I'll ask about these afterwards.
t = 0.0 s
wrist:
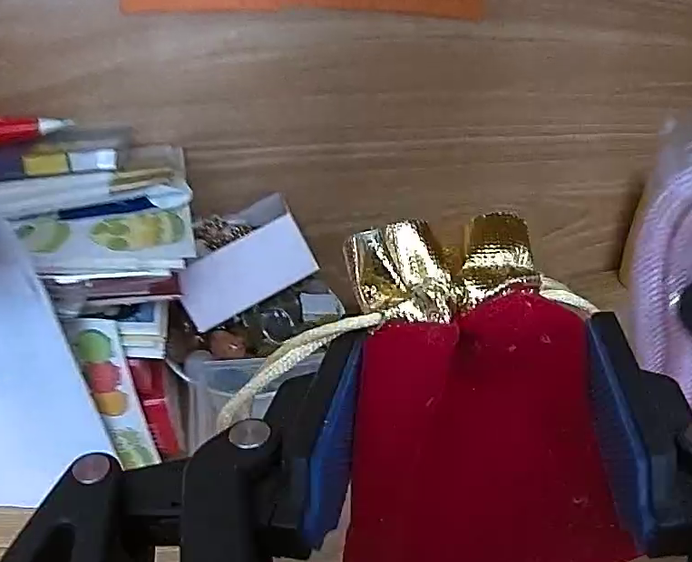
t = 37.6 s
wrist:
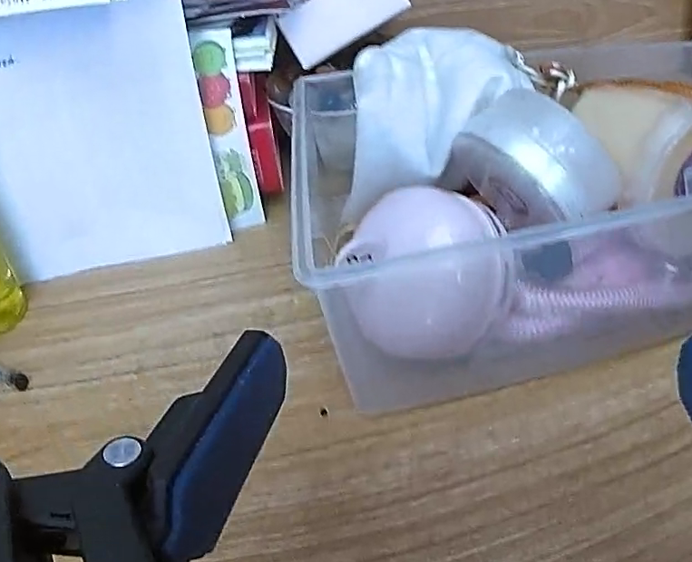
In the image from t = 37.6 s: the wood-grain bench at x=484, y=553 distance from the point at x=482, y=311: 7.8cm.
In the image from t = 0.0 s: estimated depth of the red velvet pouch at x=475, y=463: 10.3cm.
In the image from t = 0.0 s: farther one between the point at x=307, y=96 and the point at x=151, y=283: The point at x=307, y=96.
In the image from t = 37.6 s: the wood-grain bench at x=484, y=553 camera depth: 15.6cm.
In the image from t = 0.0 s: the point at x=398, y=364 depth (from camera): 10.3cm.
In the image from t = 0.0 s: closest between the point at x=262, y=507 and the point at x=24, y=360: The point at x=262, y=507.
